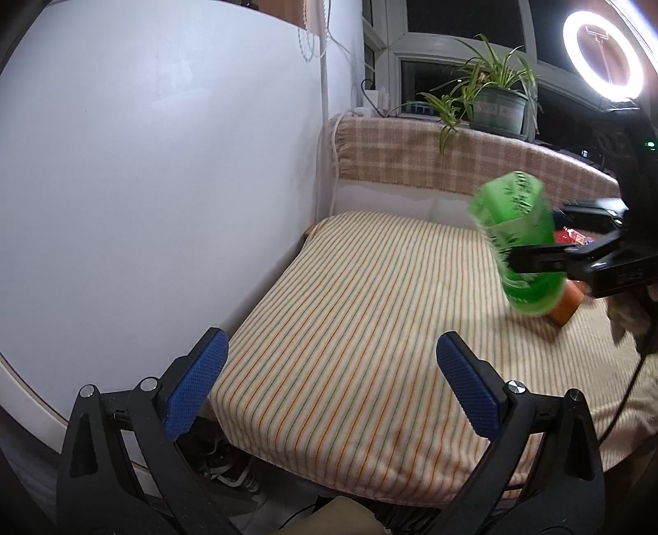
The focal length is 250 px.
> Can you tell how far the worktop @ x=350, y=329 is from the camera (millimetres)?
257 millimetres or so.
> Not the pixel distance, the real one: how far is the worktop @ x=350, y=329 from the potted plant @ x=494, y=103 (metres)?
That's roughly 0.557 metres.
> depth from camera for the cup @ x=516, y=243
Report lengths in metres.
The depth is 0.142 metres.
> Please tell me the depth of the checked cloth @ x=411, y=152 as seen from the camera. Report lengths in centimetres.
Close to 44.5 centimetres.
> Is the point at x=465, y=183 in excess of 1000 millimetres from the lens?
No.
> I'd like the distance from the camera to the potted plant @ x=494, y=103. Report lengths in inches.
15.4 inches, roughly.
